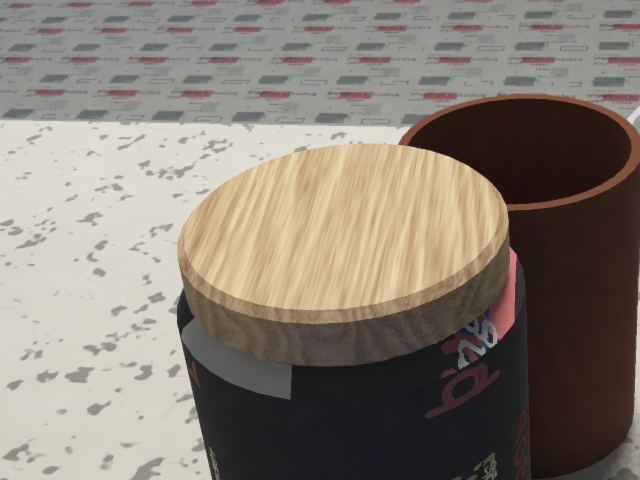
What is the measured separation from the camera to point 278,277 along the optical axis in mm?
252

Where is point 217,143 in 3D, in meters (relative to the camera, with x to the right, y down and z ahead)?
(-0.050, -0.047, 0.566)

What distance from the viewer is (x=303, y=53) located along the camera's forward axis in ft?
8.394

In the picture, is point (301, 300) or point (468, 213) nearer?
point (301, 300)

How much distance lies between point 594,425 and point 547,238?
71 millimetres

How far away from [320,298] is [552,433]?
127 mm

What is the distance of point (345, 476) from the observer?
0.844 feet

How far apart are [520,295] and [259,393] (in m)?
0.065

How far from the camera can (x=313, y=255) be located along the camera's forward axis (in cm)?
25.8

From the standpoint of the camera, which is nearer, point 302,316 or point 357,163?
point 302,316

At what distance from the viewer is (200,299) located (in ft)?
0.840

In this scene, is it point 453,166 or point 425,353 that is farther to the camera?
point 453,166

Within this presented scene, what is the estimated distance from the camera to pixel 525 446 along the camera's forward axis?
0.288 m

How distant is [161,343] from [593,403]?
6.56 inches

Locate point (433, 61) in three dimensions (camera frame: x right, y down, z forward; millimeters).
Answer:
(238, -375, 2441)

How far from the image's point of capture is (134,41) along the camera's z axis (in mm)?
2738

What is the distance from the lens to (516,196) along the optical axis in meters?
0.374
